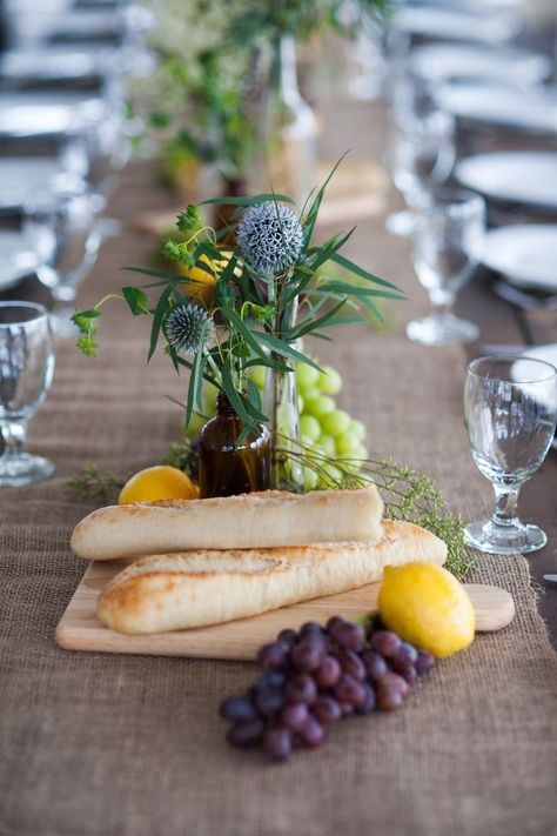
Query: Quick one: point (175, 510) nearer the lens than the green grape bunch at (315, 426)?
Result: yes
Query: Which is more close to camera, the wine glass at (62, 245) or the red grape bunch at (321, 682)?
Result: The red grape bunch sits closer.
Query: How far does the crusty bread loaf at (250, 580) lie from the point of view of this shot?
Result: 1.24 metres.
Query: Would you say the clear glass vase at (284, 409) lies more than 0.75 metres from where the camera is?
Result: yes
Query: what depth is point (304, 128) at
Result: It's 2.36 metres away.
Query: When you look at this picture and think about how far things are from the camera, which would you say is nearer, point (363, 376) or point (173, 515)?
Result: point (173, 515)
